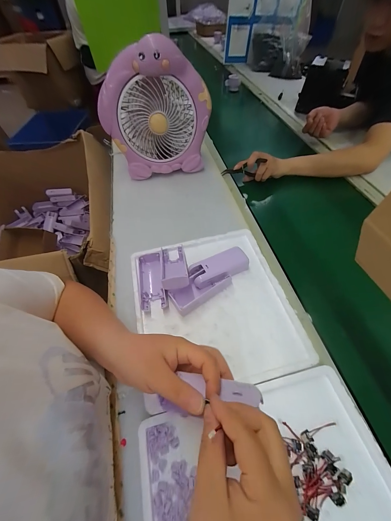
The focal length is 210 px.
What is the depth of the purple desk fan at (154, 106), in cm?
54.9
